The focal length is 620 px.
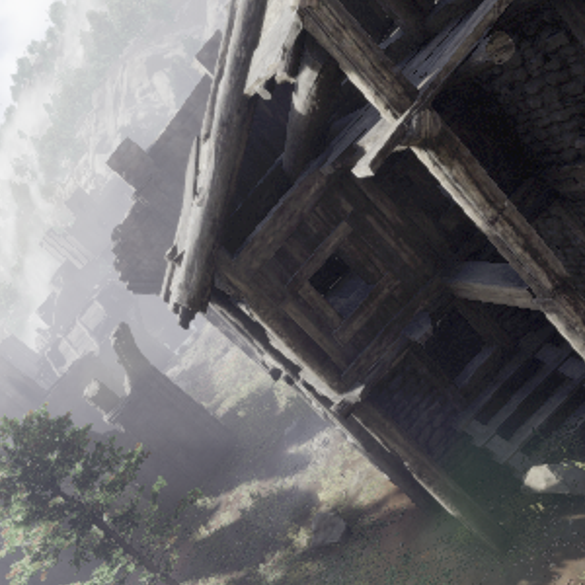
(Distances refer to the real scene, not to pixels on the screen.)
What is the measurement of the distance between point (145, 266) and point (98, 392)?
5394mm

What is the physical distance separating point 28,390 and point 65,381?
449 centimetres

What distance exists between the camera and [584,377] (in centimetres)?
1308

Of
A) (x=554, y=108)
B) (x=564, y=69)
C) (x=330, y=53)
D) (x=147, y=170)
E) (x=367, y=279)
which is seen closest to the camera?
(x=330, y=53)

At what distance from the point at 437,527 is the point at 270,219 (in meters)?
7.79

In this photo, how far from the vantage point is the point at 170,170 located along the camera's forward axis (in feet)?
82.7

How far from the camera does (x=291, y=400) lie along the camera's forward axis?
76.6 feet

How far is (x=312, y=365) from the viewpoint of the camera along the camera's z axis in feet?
34.3

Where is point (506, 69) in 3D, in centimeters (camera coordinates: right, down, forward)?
(281, -292, 993)

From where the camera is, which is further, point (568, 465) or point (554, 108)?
point (568, 465)

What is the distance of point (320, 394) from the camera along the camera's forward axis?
11.8 metres

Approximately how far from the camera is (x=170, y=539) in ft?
56.7

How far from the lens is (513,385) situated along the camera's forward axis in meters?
14.0

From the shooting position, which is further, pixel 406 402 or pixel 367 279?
pixel 406 402

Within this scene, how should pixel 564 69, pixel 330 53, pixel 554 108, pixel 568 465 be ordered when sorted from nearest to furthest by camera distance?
pixel 330 53 < pixel 564 69 < pixel 554 108 < pixel 568 465

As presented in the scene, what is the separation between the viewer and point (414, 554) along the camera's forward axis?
13.1 metres

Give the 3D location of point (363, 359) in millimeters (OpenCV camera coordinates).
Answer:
(1115, 1187, 10633)

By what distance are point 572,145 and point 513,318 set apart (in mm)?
4574

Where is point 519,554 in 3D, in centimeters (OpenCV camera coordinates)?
(401, 474, 1123)

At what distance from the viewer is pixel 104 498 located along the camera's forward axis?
16945 millimetres

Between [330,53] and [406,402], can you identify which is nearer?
[330,53]

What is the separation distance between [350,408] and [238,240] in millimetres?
3836

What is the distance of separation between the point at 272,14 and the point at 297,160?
2.51 meters
